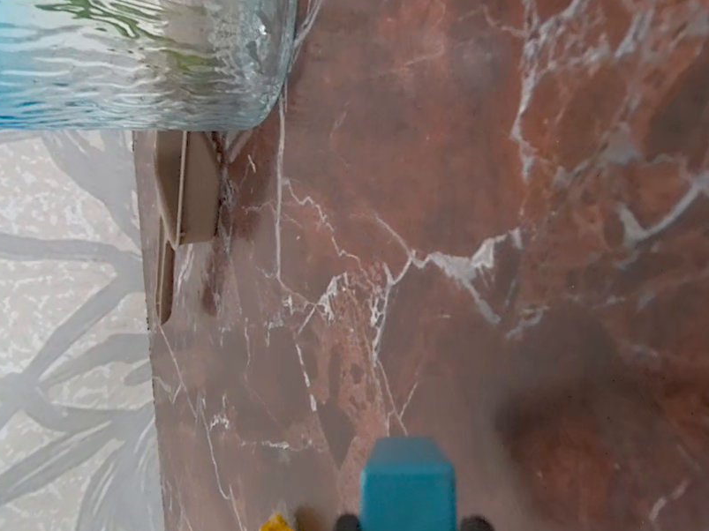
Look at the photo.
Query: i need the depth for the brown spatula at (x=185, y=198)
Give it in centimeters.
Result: ~34.0 cm
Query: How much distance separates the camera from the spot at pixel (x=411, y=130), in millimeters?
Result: ~163 mm
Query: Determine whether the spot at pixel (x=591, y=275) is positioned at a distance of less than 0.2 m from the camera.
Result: yes
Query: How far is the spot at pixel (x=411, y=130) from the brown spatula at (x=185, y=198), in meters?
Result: ~0.207 m
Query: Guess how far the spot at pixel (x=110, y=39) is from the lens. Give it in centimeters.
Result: ~20.9 cm
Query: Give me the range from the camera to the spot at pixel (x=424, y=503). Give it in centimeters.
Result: ~9.4 cm
